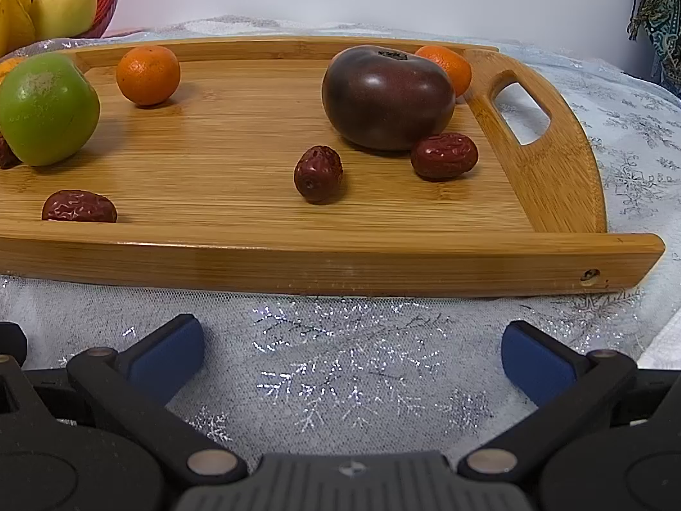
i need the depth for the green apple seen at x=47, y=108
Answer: about 18.9 centimetres
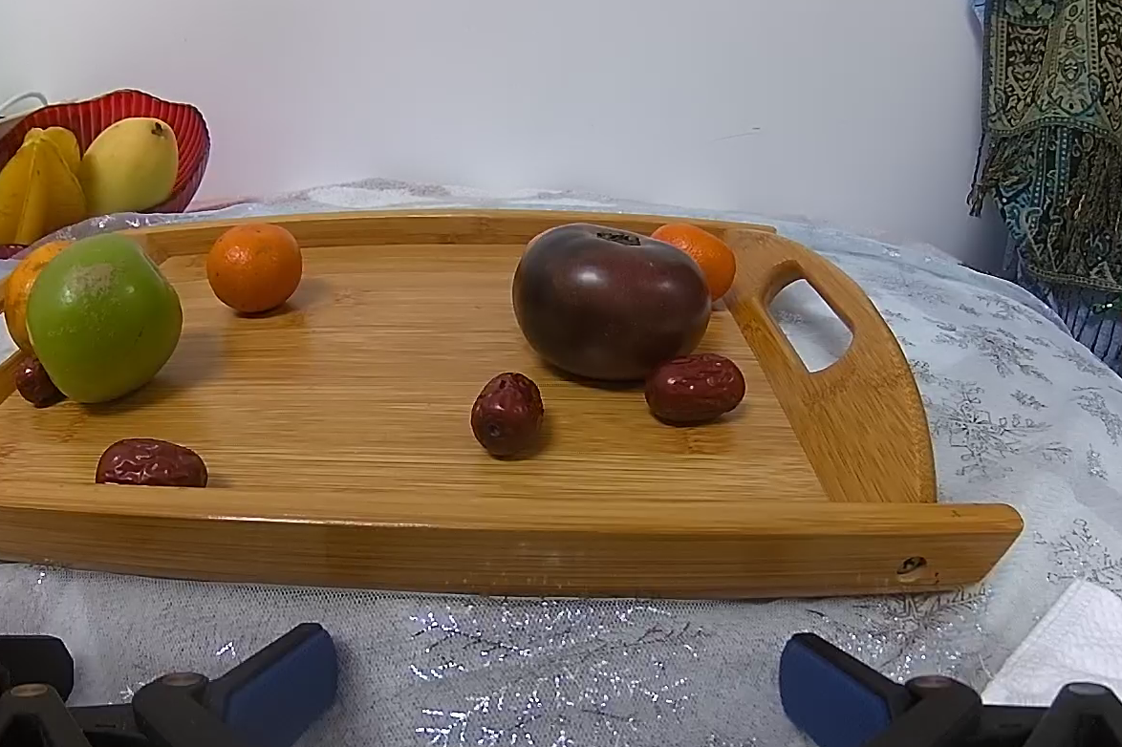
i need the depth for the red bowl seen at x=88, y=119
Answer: about 47.2 centimetres
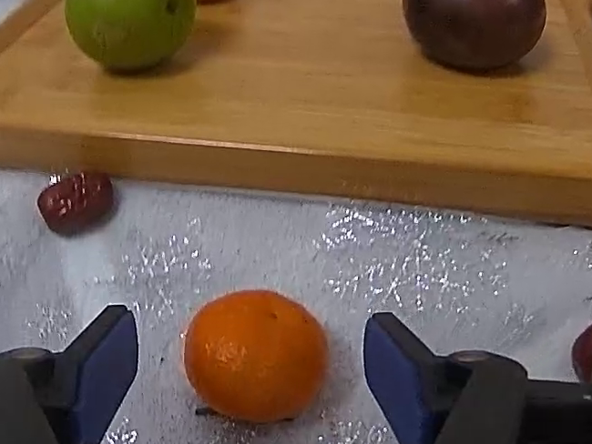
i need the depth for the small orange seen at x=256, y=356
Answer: about 17.2 centimetres
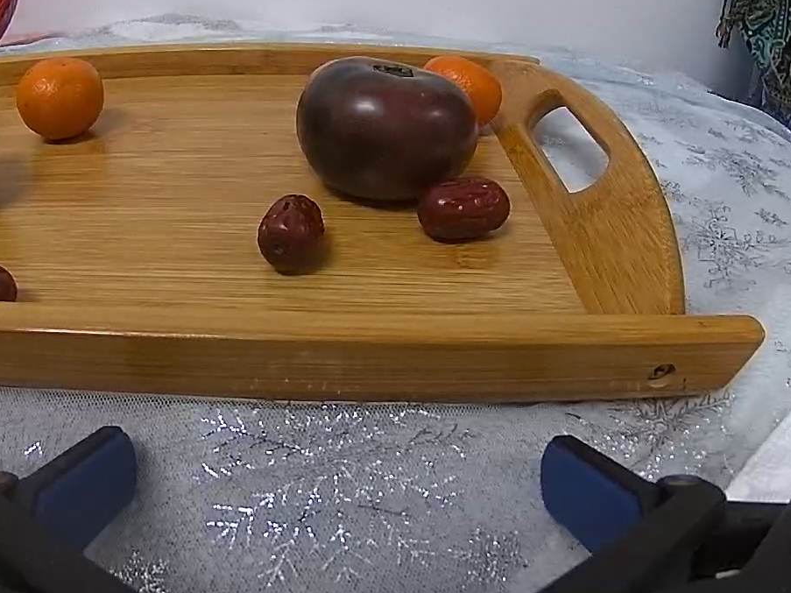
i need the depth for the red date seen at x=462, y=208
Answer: about 20.8 centimetres
